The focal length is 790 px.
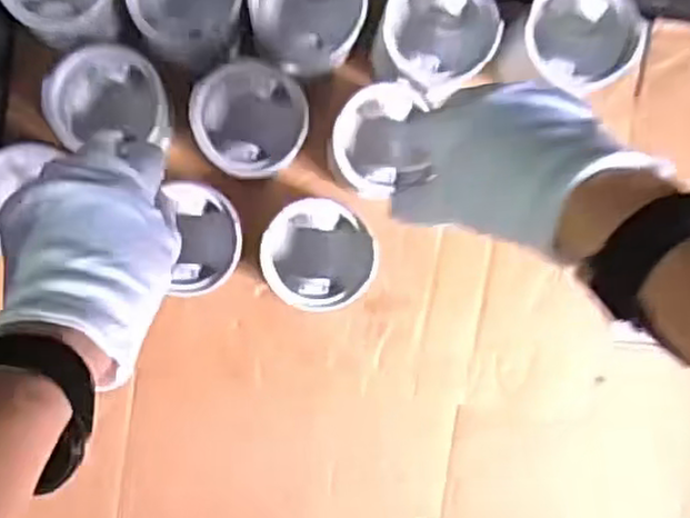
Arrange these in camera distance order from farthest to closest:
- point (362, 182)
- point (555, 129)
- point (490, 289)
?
1. point (490, 289)
2. point (362, 182)
3. point (555, 129)

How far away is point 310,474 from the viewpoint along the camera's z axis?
2.289 feet

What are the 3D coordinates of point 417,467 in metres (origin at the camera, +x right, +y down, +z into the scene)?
(0.063, 0.182, 0.696)

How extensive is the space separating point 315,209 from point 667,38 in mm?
337

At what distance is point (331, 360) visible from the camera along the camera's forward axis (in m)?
0.687

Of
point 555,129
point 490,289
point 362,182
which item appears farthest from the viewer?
point 490,289

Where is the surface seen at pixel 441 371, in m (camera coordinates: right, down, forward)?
(0.083, 0.097, 0.687)

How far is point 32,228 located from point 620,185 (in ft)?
0.914

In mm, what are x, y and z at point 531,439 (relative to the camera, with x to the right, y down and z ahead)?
(167, 162, 718)

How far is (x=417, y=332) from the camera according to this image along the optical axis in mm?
686

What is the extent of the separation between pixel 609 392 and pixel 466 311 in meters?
0.143

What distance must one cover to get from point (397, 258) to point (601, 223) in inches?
13.64

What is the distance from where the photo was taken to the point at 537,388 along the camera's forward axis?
700 mm

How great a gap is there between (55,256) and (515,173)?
223mm

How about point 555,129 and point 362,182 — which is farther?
point 362,182

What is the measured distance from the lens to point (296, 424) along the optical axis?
69.2 centimetres

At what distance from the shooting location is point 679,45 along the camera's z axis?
0.673m

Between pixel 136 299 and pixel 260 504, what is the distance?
371 mm

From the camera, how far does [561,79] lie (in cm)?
59.6

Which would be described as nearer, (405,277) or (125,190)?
(125,190)

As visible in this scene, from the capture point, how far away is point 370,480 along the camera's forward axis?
700mm

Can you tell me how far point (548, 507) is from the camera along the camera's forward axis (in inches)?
28.48
